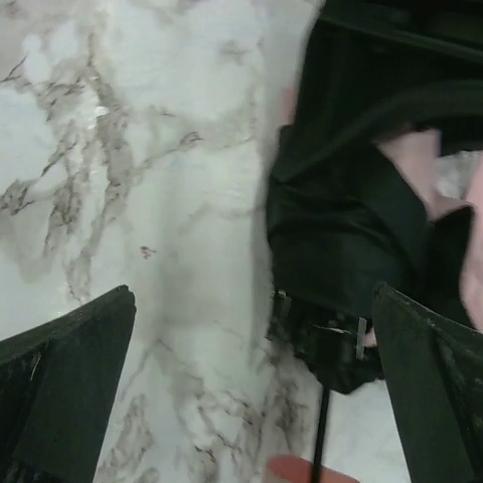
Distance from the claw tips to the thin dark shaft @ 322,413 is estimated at 12.7cm.
